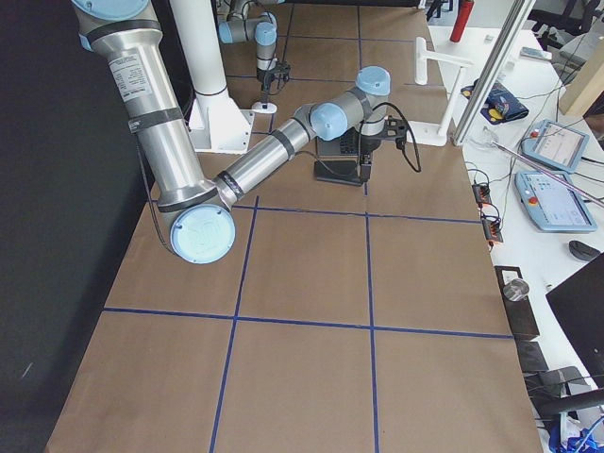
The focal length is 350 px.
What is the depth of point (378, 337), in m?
0.991
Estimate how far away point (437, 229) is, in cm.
120.7
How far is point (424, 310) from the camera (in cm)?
103.7
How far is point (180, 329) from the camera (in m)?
1.003
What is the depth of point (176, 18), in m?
1.075
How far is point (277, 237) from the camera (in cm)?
118.6
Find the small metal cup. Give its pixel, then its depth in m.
(516, 289), 1.082 m
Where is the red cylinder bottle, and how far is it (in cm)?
(463, 15), 200.9 cm
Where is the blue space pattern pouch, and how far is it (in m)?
(500, 106), 1.715 m
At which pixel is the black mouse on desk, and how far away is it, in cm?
(582, 251), 124.9 cm
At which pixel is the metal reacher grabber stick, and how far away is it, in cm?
(488, 138), 161.8 cm
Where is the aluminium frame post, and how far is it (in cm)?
(516, 15), 102.1 cm
